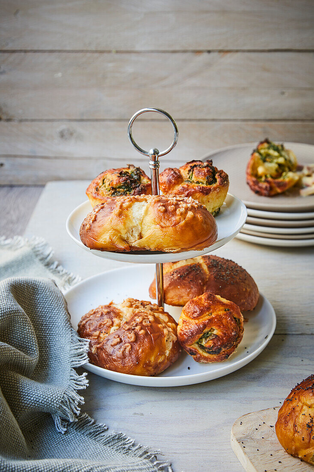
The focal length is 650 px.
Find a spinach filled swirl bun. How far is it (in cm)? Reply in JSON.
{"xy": [210, 327], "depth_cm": 72.7}
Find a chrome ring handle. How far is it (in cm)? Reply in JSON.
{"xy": [154, 149], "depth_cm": 72.4}
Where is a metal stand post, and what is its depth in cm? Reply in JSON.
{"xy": [154, 183], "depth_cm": 74.8}
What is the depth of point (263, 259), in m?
1.038
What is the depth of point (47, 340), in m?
0.756
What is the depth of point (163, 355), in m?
0.727
